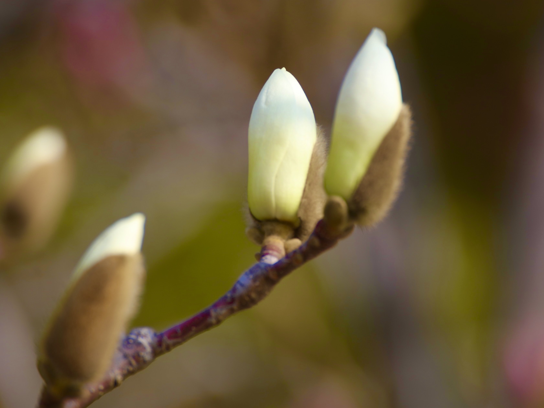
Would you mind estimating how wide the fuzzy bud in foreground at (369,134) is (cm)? roughly 1.6 centimeters
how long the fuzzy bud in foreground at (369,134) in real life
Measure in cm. roughly 4.0 centimeters
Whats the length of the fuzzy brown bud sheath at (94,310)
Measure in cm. roughly 3.8 centimeters
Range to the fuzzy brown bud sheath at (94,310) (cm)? roughly 14.8 centimeters
